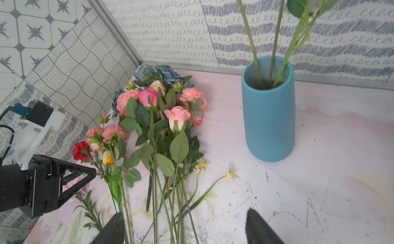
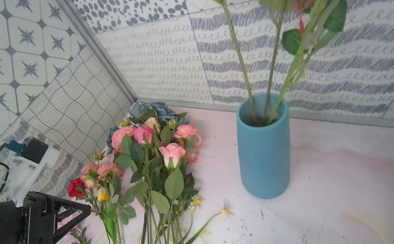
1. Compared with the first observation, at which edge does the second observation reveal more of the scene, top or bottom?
top
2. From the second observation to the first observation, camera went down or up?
down
